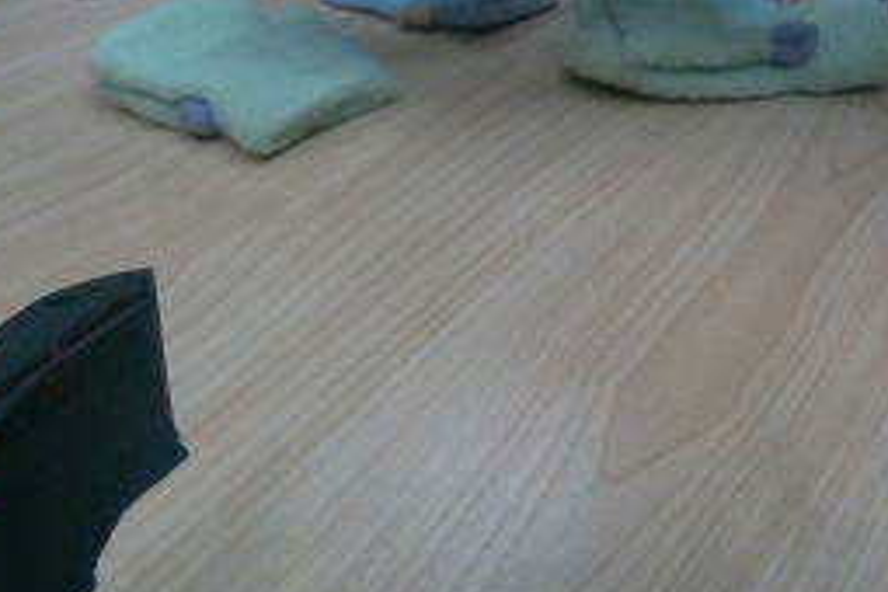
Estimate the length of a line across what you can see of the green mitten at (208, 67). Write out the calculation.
Actual size ≈ 11.7 cm
Opposite edges: (92, 47), (386, 100)
Size in the image = √((386 − 92)² + (100 − 47)²) = 299 px
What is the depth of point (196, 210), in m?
0.234
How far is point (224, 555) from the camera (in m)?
0.142
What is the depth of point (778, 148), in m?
0.236
